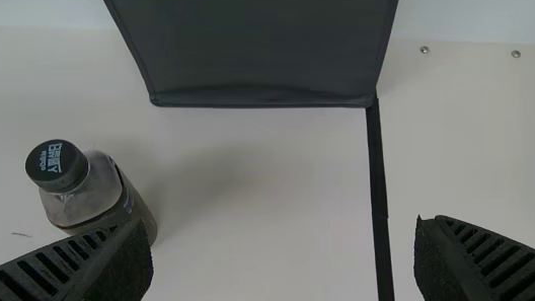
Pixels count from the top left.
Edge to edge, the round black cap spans 4.1 cm.
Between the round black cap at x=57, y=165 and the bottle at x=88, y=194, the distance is 3.5 cm.
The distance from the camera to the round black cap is 29.9 cm.
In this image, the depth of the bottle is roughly 32.5 cm.
